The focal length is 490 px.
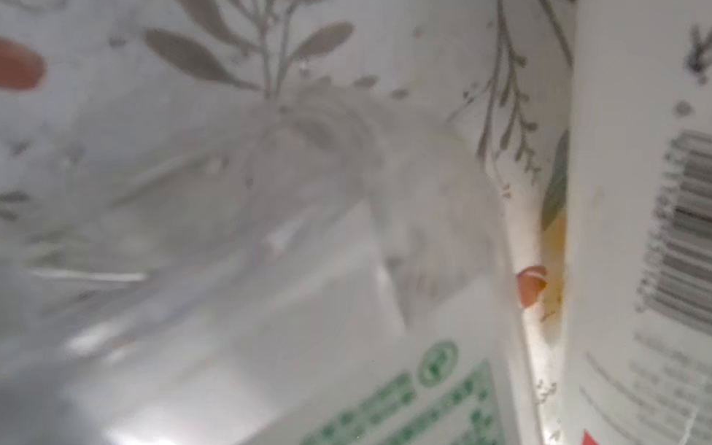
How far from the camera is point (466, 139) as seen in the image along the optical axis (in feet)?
0.31

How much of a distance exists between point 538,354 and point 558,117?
60 millimetres

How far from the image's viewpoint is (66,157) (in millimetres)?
70

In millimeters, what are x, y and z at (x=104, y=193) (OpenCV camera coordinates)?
(-35, -4, 73)

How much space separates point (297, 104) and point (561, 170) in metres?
0.06

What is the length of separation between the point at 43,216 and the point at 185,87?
25 millimetres

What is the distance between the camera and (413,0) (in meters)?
0.08

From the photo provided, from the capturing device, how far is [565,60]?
98 millimetres

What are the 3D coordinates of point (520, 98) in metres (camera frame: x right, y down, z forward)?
(0.033, -0.023, 0.096)

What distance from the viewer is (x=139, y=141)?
0.07m

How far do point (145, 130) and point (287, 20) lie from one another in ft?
0.08

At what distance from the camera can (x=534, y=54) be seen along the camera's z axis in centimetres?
9.4

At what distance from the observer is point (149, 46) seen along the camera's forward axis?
6.9 cm

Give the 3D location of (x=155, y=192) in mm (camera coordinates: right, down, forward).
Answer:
(-29, -4, 75)

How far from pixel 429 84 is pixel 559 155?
0.123 ft

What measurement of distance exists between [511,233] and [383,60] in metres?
0.05

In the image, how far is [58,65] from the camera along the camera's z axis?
0.218ft

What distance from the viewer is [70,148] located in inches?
2.75
